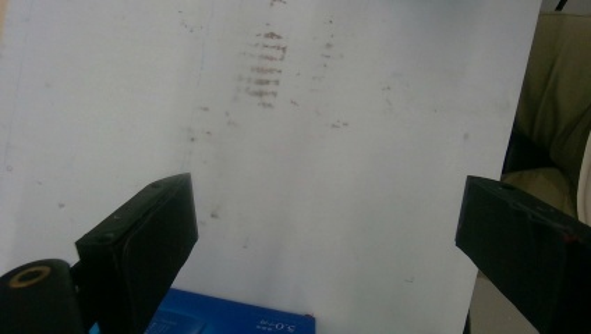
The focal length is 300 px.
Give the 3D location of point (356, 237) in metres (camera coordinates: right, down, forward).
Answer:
(0.058, 0.067, 0.290)

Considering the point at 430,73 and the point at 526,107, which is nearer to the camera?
the point at 430,73

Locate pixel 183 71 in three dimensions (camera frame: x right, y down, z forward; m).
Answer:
(-0.110, -0.094, 0.294)

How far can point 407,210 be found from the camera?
11.30 inches

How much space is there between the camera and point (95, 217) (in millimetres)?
301

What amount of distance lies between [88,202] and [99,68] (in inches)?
5.26

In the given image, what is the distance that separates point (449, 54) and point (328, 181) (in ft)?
0.54

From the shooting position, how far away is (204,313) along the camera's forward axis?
274mm

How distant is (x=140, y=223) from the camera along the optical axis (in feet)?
0.22

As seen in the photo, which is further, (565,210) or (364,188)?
(565,210)

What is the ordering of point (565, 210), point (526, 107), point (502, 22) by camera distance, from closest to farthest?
point (502, 22)
point (565, 210)
point (526, 107)

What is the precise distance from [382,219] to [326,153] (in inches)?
3.23

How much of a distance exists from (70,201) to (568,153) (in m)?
0.62

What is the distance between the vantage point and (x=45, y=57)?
0.30m

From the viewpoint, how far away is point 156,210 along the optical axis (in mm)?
71

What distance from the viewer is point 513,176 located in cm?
45.0

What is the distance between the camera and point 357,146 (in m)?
0.29

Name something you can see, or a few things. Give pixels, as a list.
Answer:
- blue box [230,324]
